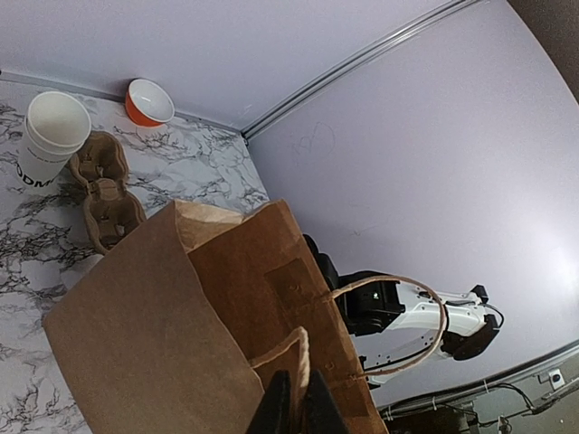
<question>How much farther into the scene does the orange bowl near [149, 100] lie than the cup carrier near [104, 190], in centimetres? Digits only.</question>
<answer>18.9</answer>
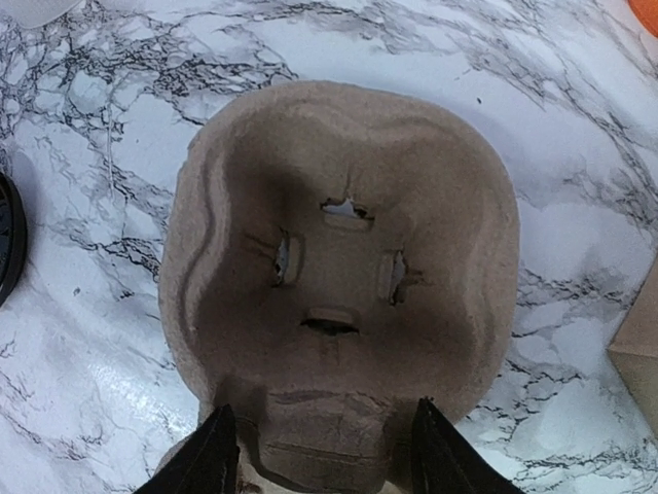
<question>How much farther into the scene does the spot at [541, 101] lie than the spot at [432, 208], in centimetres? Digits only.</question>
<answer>4.2</answer>
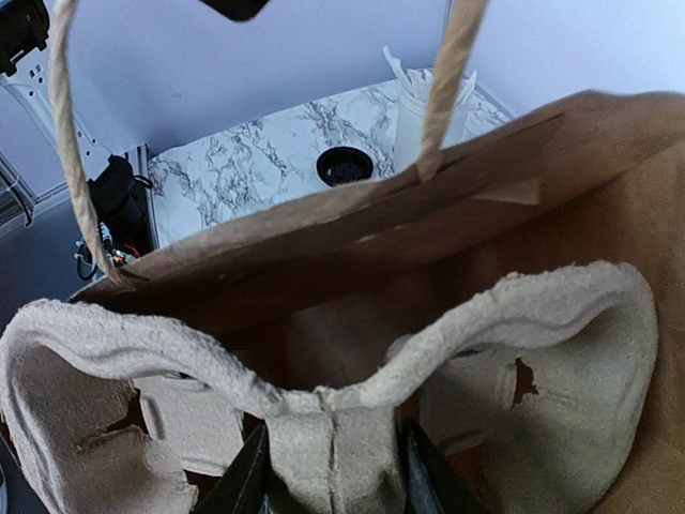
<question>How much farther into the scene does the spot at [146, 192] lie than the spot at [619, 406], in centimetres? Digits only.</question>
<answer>50.9</answer>
